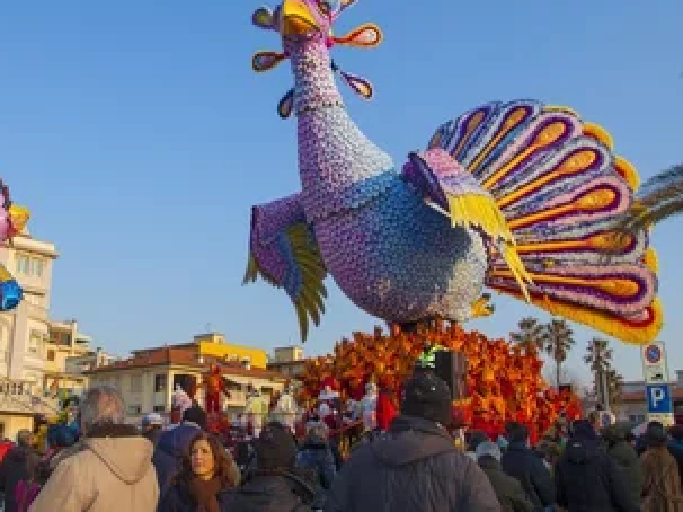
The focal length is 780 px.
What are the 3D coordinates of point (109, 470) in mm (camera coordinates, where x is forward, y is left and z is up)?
(3022, 933, -864)

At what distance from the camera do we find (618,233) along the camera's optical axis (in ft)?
28.2

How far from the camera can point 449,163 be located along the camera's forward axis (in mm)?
10759

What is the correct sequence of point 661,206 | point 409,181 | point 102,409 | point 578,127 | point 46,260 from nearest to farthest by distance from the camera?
point 102,409 → point 661,206 → point 409,181 → point 578,127 → point 46,260

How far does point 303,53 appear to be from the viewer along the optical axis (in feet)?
37.9

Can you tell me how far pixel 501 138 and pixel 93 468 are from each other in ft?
36.4

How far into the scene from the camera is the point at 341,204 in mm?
11501

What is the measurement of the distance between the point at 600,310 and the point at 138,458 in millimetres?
10925

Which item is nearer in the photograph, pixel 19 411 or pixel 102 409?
pixel 102 409

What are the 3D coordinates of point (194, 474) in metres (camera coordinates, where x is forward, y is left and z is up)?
(4.27, 0.82, -1.22)

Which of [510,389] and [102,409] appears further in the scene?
[510,389]

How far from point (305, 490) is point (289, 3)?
8.97m

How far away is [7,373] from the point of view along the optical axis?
37.2 m

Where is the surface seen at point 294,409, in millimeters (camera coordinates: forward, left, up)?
(19415, 1216, -3822)

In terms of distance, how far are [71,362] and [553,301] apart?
157ft

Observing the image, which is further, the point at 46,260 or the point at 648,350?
the point at 46,260

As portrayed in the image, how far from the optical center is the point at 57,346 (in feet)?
178

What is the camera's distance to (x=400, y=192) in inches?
455

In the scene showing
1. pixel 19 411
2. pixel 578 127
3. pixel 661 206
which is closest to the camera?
pixel 661 206

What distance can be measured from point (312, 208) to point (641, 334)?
5.50 meters

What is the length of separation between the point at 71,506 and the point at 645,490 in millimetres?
6462

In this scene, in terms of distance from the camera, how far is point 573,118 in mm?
13351

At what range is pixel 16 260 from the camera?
137ft
